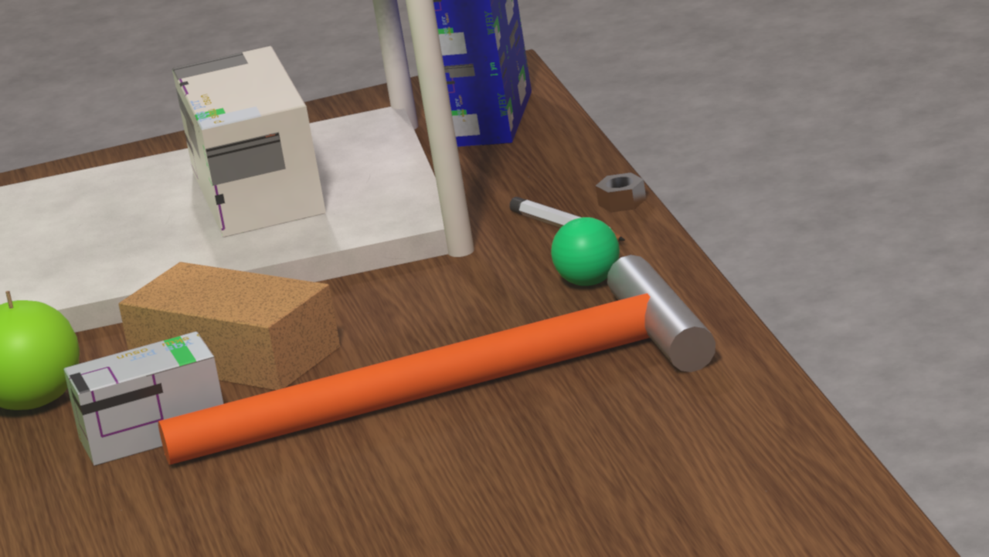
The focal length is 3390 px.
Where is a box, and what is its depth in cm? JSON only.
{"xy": [237, 321], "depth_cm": 190.8}
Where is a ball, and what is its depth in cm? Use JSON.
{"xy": [585, 251], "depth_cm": 195.5}
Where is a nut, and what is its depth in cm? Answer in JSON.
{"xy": [620, 192], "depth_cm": 206.6}
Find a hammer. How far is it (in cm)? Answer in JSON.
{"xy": [456, 366], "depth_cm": 186.5}
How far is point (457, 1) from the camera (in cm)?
215.9
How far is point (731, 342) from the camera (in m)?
1.88
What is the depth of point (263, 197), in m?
2.08
